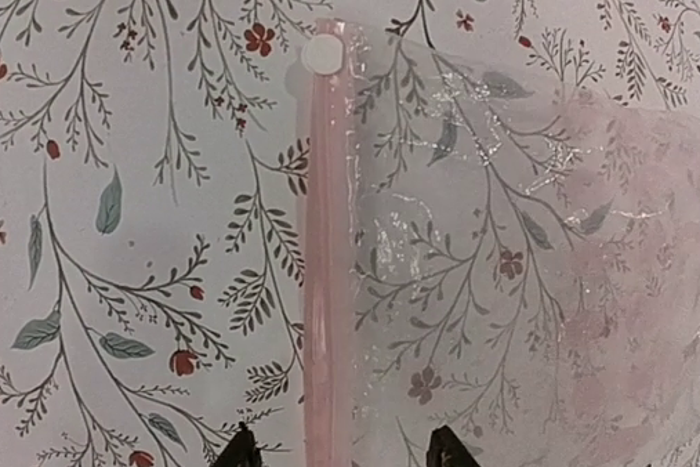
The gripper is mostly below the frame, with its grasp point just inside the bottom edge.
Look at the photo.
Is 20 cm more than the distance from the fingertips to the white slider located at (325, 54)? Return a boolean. true
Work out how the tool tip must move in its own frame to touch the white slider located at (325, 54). 0.5 cm to the left / 6.5 cm up / 13.2 cm forward
